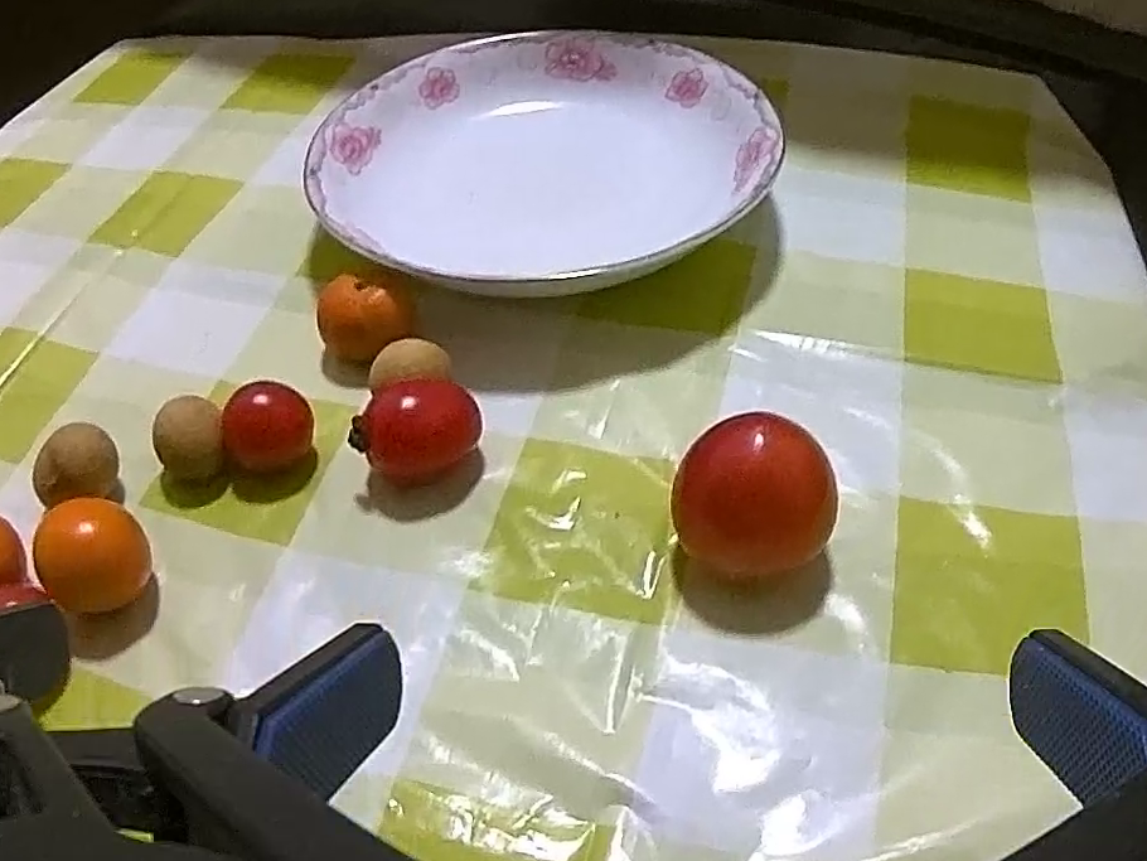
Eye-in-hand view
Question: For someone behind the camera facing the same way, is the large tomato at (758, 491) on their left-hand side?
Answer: No

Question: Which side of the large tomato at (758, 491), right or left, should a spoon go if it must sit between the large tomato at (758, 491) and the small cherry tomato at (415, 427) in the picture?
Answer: Left

